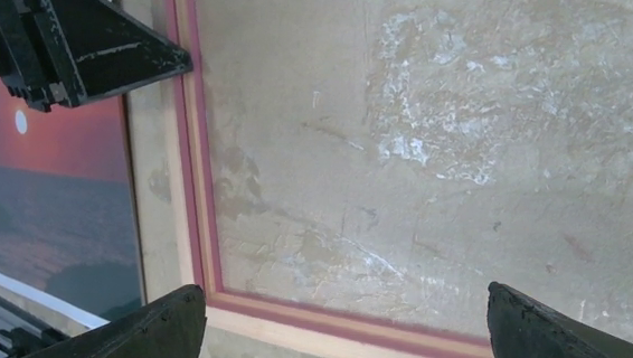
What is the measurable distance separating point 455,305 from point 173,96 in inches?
9.77

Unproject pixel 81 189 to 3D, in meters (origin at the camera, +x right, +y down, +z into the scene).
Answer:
(-0.218, 0.011, 0.465)

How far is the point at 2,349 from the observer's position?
2.015ft

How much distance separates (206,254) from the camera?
364mm

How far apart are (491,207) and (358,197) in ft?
0.250

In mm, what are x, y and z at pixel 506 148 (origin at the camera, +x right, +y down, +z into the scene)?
(87, -14, 218)

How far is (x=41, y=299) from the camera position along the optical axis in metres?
0.554

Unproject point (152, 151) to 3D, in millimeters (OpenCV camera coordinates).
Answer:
(-128, -21, 392)

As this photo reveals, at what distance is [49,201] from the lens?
1.673ft

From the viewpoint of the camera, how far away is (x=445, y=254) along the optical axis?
24.2 cm

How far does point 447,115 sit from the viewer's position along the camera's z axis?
0.234 metres

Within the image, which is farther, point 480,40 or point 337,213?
point 337,213

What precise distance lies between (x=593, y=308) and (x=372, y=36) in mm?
168

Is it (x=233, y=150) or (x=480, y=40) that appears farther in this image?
(x=233, y=150)

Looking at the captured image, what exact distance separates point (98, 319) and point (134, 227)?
125mm

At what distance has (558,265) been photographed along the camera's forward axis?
0.207m

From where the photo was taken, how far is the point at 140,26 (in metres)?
0.306

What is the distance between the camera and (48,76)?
0.885 feet

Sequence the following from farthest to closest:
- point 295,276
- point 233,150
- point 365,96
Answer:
1. point 233,150
2. point 295,276
3. point 365,96

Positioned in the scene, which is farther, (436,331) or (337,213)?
(337,213)

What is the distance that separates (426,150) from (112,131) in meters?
0.286

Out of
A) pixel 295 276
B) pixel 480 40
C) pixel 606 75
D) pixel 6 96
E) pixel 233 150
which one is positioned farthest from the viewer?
pixel 6 96

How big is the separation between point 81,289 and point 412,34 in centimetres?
41.6
